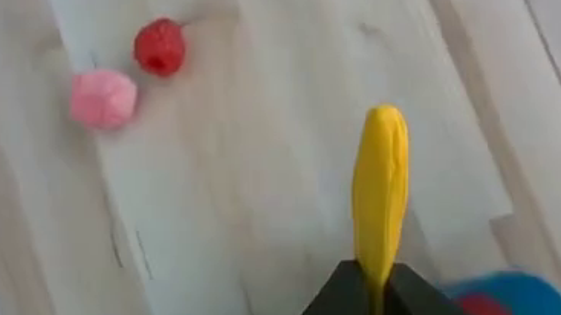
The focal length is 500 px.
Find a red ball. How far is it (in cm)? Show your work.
Pixel: (159, 42)
Opposite edges: (158, 20), (158, 75)
Apparent size = 75 - 20 = 55 px
True size ~ 2.5 cm
Distance = focal length * true size / apparent size = 500 * 2.5 / 55 = 22.7 cm
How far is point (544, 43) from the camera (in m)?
0.239
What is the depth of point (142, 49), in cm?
22.7
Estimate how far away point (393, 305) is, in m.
0.092
